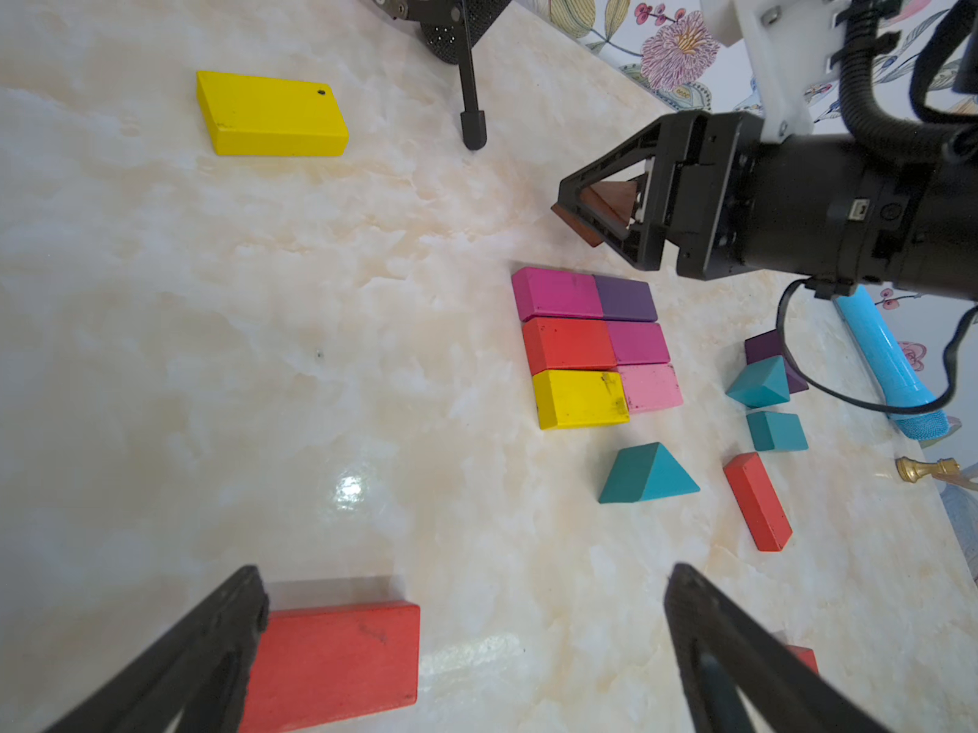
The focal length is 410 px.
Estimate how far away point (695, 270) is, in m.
0.178
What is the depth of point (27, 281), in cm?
13.9
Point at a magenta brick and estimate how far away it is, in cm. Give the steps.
Pixel: (557, 294)
Endpoints: (556, 270), (558, 316)
Span in pixels = √((558 - 556)² + (316 - 270)²) = 46 px
Physical span ≈ 2.9 cm
Depth = focal length · physical span / span in pixels = 410 · 2.9 / 46 = 25.8 cm
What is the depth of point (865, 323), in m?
0.531
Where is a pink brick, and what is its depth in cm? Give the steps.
Pixel: (647, 380)
Endpoints: (647, 364), (654, 409)
Span in pixels = √((654 - 647)² + (409 - 364)²) = 46 px
Physical span ≈ 2.8 cm
Depth = focal length · physical span / span in pixels = 410 · 2.8 / 46 = 25.0 cm
